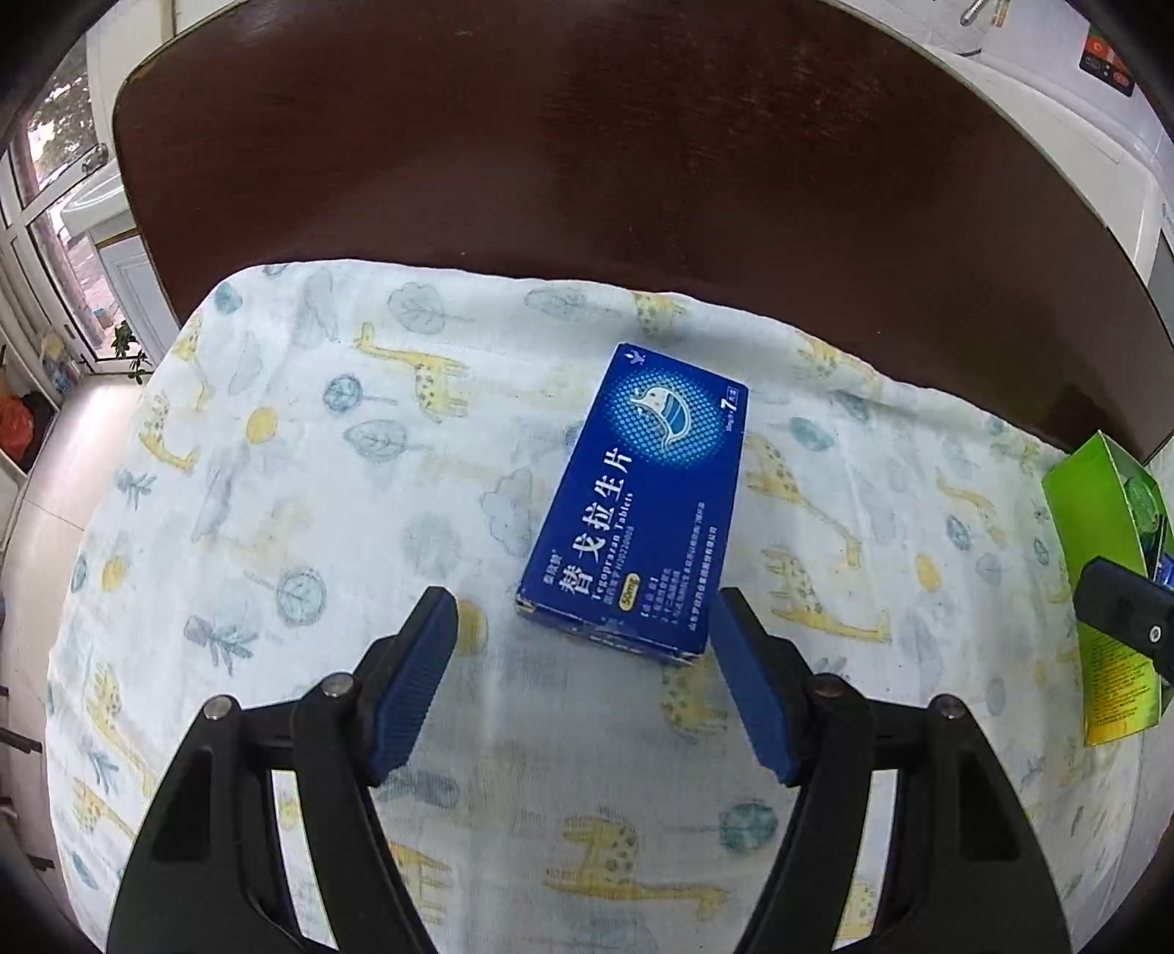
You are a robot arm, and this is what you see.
(1) the blue medicine box broader than 0.91 inches
Solution: yes
(2) Say the depth of the blue medicine box.
Solution: 5.4 inches
(3) Tell me the distance from the viewpoint to the giraffe-print cloth.
Solution: 5.8 inches
(4) What's the camera's distance to the dark brown table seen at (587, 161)?
Solution: 4.9 inches
